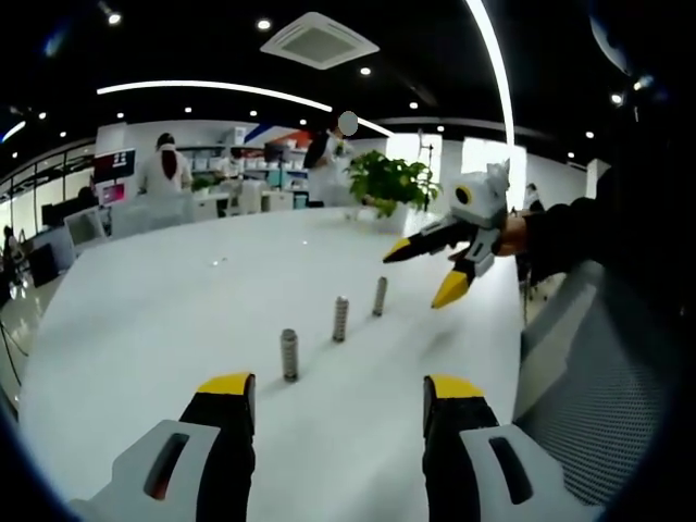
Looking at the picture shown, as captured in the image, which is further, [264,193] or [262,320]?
[264,193]

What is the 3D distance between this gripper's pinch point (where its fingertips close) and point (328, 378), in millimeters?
111

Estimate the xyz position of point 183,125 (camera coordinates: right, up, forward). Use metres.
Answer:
(-3.260, 2.874, 3.070)

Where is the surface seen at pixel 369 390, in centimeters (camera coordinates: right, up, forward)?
(2.2, -11.8, 20.0)

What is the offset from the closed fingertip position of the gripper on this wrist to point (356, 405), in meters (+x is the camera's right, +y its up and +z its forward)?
(0.006, -0.064, 0.067)

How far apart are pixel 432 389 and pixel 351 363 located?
158mm

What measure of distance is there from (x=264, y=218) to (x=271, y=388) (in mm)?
1003

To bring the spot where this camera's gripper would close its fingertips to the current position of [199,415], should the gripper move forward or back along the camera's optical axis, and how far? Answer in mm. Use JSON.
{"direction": "back", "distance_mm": 54}

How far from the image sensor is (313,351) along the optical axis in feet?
0.816

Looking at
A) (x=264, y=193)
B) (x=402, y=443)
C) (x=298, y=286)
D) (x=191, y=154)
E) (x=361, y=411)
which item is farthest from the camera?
(x=191, y=154)

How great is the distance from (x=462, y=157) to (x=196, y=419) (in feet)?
16.984

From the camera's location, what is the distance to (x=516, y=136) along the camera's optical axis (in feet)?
9.927

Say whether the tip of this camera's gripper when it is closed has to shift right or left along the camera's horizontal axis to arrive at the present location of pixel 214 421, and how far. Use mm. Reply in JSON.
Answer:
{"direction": "left", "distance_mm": 52}

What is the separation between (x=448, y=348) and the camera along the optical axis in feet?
0.866

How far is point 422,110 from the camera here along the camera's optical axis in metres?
3.753

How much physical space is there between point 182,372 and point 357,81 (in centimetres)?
437.7

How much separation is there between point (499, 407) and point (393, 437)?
122mm

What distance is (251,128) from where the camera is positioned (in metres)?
4.053

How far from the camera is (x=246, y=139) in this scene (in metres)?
4.084

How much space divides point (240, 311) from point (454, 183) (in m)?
0.345

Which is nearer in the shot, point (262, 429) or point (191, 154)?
point (262, 429)

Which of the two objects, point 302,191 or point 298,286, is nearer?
point 298,286

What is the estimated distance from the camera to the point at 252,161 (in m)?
4.181

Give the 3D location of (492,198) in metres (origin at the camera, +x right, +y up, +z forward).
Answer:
(0.182, 0.088, 0.236)

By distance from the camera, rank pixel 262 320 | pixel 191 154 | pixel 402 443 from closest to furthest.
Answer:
1. pixel 402 443
2. pixel 262 320
3. pixel 191 154

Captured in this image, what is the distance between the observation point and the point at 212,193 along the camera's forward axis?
277.6cm

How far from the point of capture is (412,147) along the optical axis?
4.658 meters
